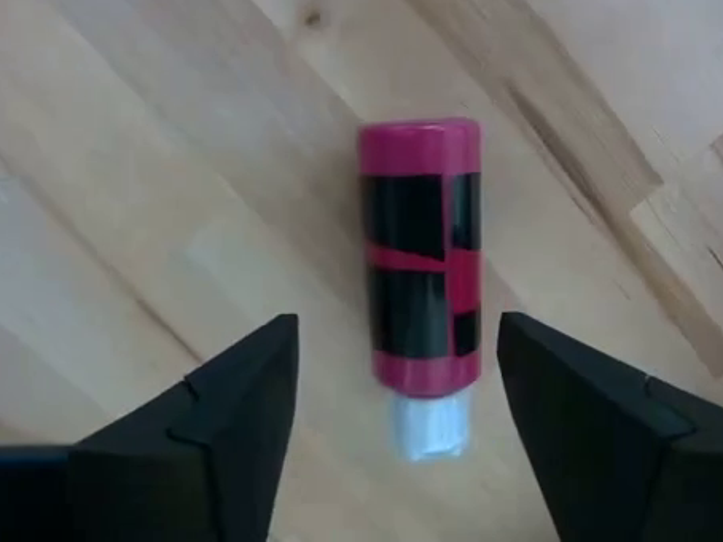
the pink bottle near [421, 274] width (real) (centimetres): 3.1
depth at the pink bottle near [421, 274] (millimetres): 137
